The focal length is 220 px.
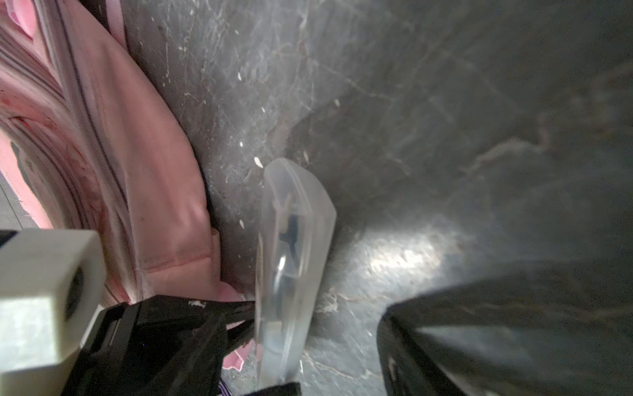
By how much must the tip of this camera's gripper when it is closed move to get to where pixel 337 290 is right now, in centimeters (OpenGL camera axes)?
(1.4, 0.9, -1.4)

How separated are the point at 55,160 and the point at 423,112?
22.6 centimetres

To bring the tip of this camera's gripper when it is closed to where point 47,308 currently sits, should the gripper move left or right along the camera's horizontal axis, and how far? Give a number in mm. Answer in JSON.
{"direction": "left", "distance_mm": 74}

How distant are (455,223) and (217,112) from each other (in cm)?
12.4

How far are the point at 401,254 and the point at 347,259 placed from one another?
0.082ft

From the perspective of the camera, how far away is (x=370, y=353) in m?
0.108

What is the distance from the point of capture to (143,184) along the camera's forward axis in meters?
0.143

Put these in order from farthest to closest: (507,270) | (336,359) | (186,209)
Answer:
(186,209)
(336,359)
(507,270)

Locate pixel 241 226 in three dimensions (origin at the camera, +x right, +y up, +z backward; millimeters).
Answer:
(-44, -18, -152)

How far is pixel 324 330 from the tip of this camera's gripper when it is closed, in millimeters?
39

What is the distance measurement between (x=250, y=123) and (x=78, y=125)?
0.106 meters

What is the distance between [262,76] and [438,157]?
0.075m

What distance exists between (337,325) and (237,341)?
0.070 meters

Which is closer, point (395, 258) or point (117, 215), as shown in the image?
point (395, 258)

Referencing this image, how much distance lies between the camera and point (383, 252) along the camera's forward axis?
0.084 meters

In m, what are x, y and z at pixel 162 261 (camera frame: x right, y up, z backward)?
(-0.100, -0.041, -0.155)

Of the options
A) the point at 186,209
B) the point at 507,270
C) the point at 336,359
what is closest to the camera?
the point at 507,270

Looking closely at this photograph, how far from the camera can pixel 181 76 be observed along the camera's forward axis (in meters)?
0.139

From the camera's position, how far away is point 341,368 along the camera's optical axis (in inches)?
5.09

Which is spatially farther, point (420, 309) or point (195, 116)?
point (195, 116)

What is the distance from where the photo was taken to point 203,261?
0.552 feet

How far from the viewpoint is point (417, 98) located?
61 millimetres

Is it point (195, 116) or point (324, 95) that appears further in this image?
point (195, 116)

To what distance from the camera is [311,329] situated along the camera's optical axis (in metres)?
0.137

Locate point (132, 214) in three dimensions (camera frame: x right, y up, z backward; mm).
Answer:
(-112, -10, -144)

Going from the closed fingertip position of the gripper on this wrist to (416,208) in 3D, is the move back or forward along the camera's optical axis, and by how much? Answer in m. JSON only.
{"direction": "back", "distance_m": 0.024}

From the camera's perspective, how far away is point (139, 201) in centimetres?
14.3
